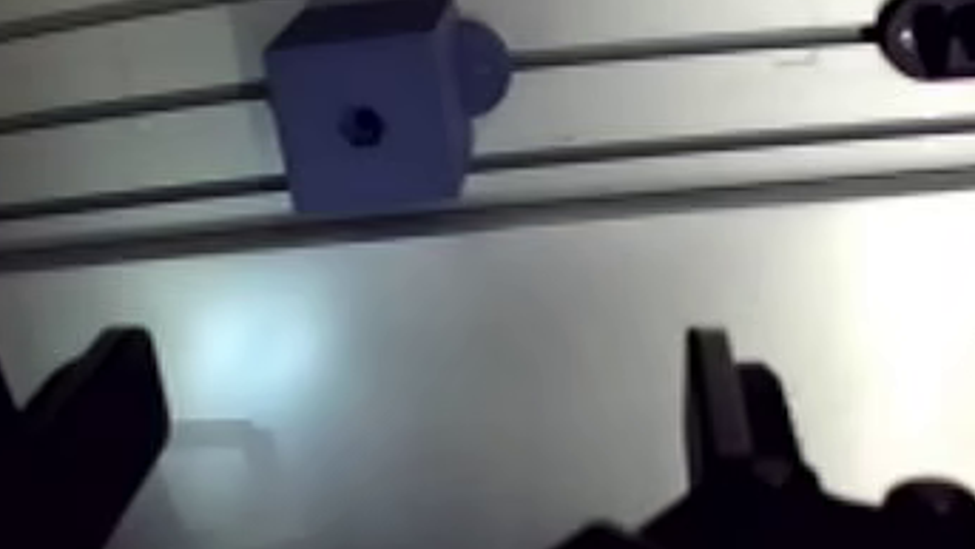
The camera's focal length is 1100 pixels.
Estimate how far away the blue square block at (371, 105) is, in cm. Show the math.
True size ≈ 7.9 cm
Edge pixels: (277, 117), (461, 95)
Size in the image = √((461 - 277)² + (117 - 95)²) = 185 px
Depth = focal length × true size / size in the image = 1100 × 7.9 / 185 = 47.0 cm
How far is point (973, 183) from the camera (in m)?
0.535
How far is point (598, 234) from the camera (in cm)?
54.0
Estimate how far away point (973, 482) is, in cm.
61.4
